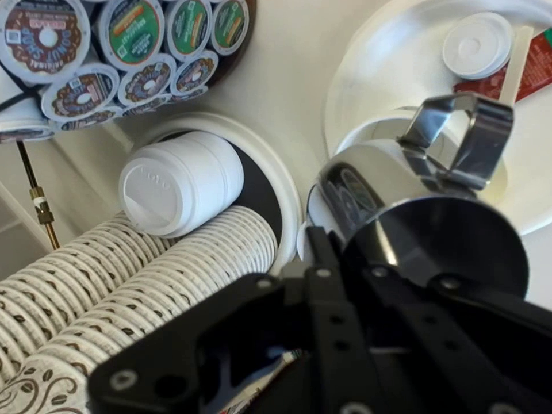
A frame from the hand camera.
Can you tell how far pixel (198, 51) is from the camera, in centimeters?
Around 33.3 centimeters
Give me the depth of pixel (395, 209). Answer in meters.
Around 0.141 meters
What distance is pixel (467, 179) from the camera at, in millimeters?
Around 156 millimeters
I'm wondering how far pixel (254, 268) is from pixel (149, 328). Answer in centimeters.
Around 14.5 centimeters
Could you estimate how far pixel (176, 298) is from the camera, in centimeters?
Around 33.4 centimeters
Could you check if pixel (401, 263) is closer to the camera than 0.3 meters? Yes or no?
Yes
